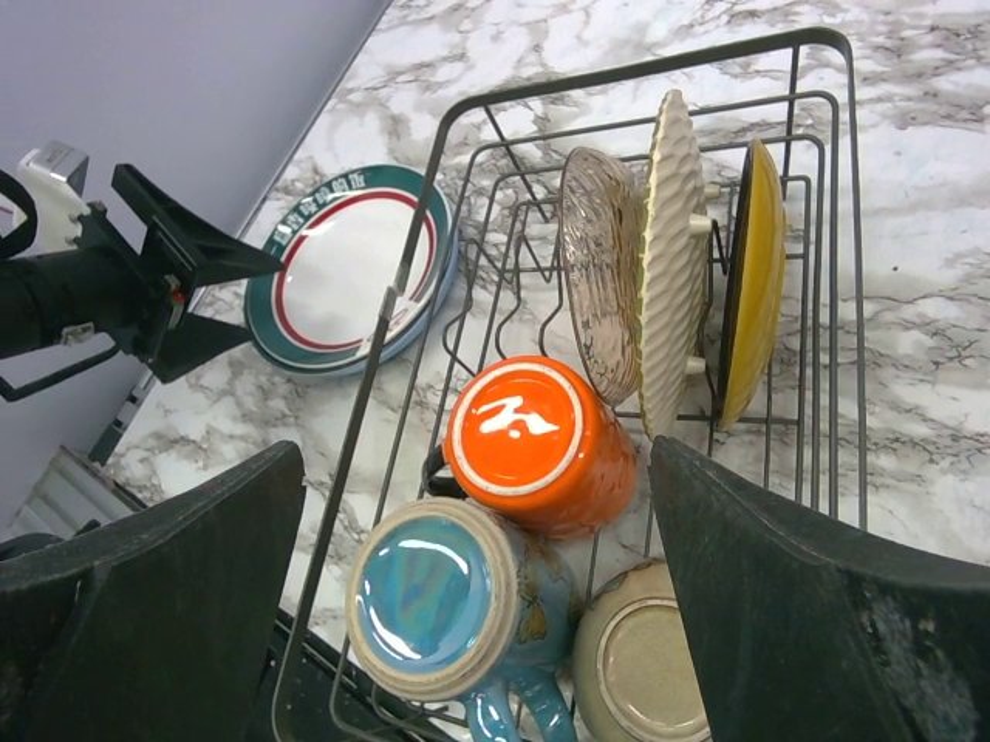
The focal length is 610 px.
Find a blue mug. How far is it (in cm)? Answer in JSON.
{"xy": [461, 603], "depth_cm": 24.9}
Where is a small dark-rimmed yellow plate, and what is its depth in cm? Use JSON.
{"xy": [758, 258], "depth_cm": 25.2}
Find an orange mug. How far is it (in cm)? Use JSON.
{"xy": [534, 447], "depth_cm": 29.6}
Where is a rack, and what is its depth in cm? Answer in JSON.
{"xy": [798, 441], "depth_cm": 34.4}
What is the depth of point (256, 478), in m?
0.119
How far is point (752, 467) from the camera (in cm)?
35.4
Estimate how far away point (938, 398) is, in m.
0.329
